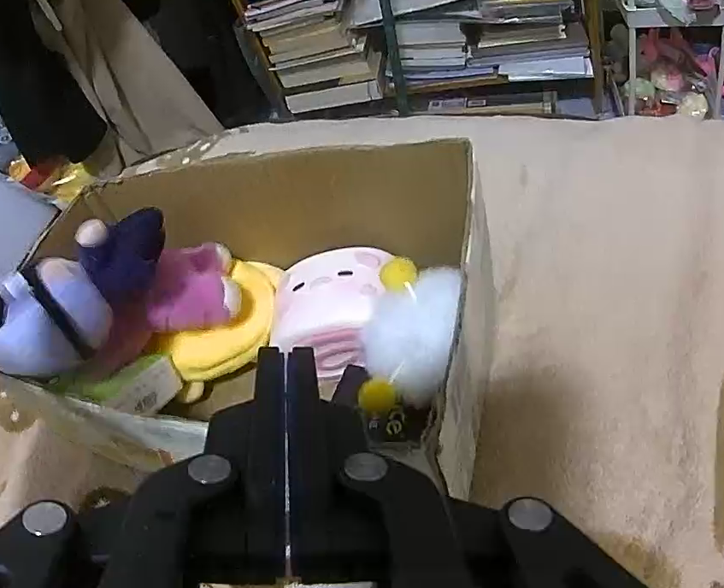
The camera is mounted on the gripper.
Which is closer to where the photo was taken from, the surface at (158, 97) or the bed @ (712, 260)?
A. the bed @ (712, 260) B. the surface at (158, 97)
A. the bed @ (712, 260)
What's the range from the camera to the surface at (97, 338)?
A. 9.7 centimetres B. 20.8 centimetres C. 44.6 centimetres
B. 20.8 centimetres
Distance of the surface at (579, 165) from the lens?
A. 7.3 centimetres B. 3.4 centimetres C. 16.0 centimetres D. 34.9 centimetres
D. 34.9 centimetres
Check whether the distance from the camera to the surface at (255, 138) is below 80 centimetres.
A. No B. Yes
B. Yes
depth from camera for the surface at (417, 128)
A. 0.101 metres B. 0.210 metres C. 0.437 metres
C. 0.437 metres
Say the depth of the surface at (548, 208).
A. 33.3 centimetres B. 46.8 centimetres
A. 33.3 centimetres
